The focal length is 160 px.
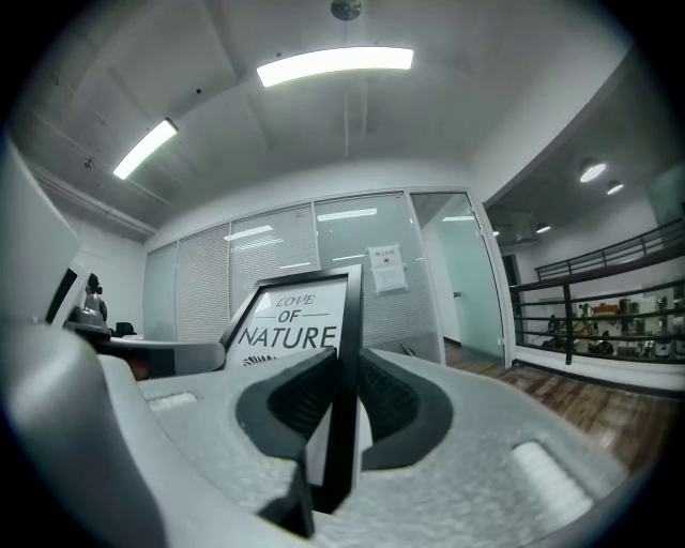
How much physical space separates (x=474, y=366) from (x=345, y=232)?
288.0 cm

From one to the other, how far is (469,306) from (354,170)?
114.84 inches

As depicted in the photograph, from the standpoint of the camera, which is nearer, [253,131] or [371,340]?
[371,340]

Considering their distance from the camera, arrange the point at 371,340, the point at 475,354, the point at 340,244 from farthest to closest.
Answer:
the point at 475,354
the point at 340,244
the point at 371,340

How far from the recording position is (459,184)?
205.3cm

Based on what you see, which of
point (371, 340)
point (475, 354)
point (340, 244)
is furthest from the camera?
point (475, 354)

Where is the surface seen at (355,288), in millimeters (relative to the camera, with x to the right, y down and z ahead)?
(10, 17, 150)

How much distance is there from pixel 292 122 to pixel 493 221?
3796mm

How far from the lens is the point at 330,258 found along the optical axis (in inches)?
74.78

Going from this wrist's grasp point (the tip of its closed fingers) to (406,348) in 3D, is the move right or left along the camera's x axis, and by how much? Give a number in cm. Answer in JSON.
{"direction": "right", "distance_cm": 49.1}

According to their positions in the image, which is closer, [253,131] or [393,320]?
[393,320]

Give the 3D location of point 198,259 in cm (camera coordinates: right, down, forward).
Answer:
(-223.5, -15.6, 198.4)

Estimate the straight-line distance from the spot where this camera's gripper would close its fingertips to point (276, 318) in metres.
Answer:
0.096

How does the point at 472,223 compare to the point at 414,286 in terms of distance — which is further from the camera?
the point at 472,223

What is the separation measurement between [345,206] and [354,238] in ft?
1.544

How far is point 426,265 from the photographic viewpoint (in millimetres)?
1847

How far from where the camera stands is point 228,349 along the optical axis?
0.491ft

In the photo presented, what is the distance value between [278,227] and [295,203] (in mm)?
392

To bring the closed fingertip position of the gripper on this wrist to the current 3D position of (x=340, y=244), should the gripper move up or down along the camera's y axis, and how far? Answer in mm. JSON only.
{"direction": "up", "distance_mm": 355}

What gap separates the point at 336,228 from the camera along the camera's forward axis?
1971 mm

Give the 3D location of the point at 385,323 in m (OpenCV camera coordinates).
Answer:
(0.455, 0.604, 1.734)

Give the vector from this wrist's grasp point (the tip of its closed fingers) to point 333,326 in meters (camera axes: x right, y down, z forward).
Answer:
(-0.003, -0.004, 0.027)

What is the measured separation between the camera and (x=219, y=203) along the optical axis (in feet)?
7.072

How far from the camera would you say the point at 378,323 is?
173.7 cm

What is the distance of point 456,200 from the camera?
2.193 m

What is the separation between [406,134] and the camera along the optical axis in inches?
87.38

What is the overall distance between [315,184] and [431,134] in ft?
7.723
